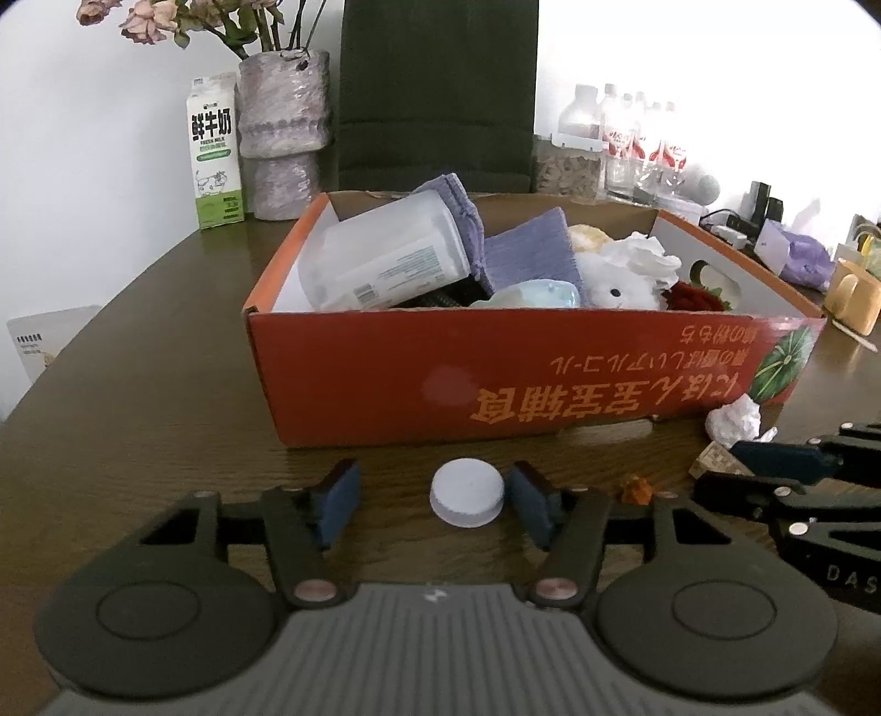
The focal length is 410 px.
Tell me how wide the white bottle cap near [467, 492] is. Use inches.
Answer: 1.1 in
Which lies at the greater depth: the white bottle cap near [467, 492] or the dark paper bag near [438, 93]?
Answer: The dark paper bag
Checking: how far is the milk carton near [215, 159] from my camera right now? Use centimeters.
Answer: 46.4 cm
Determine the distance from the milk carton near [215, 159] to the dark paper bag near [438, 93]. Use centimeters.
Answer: 32.0 cm
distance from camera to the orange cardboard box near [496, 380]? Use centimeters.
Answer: 16.5 cm
